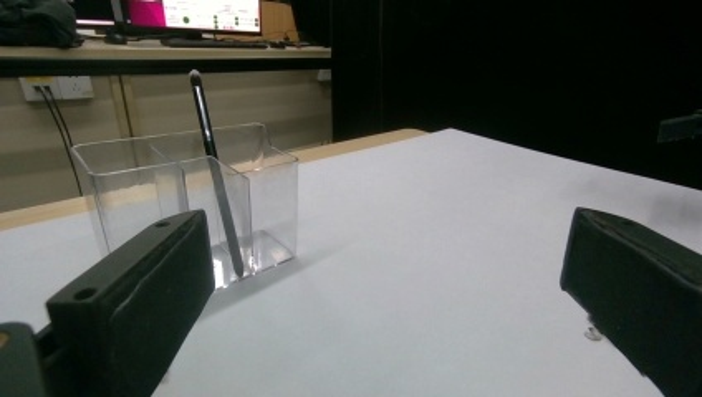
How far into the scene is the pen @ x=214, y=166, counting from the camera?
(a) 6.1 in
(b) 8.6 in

b

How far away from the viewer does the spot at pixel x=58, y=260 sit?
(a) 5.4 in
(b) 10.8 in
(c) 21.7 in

b

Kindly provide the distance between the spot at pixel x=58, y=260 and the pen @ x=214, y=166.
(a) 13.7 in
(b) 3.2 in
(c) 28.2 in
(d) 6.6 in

d

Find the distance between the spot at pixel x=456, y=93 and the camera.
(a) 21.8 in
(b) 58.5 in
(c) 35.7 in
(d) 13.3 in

b

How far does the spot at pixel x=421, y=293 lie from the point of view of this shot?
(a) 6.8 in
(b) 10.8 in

b

